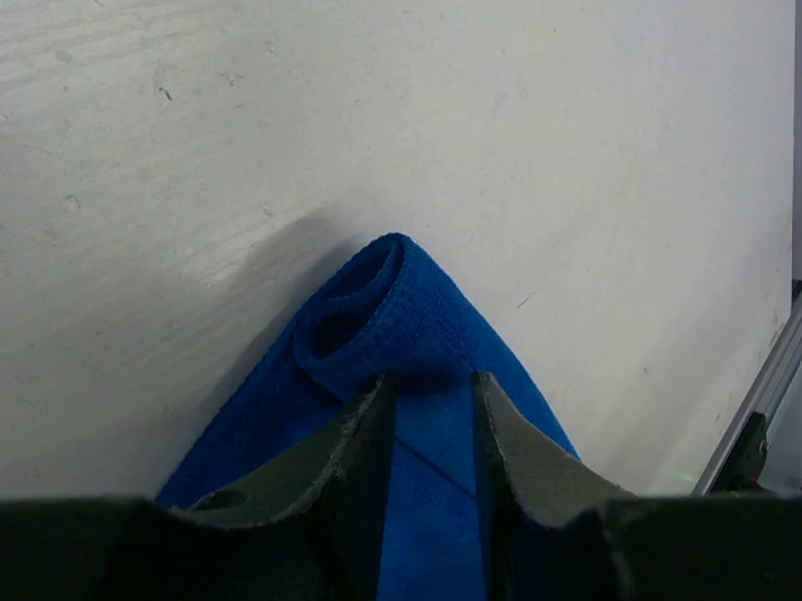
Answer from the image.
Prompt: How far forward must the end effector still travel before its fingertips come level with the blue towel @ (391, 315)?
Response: 0.6 cm

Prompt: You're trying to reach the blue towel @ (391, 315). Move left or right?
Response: left

